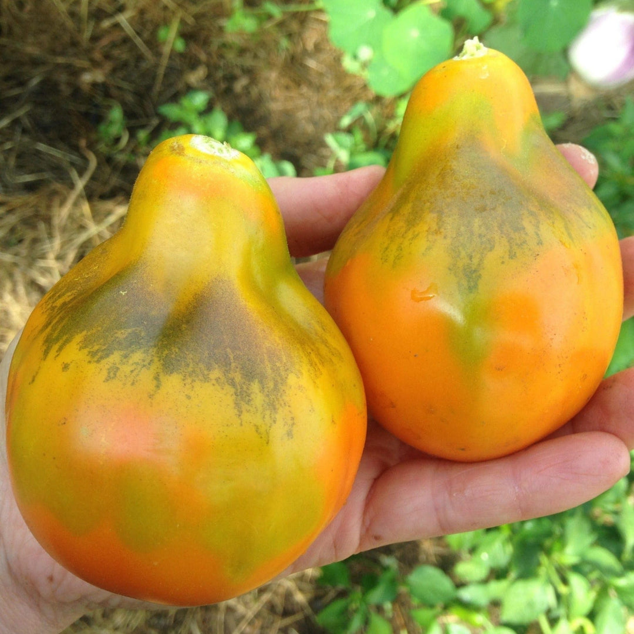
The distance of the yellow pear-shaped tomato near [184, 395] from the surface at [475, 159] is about 86 mm.
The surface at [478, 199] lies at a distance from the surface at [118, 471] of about 98 mm.
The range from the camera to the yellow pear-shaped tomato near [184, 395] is 183 mm.
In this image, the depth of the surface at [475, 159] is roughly 210 mm.
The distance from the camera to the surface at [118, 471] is 181 mm.
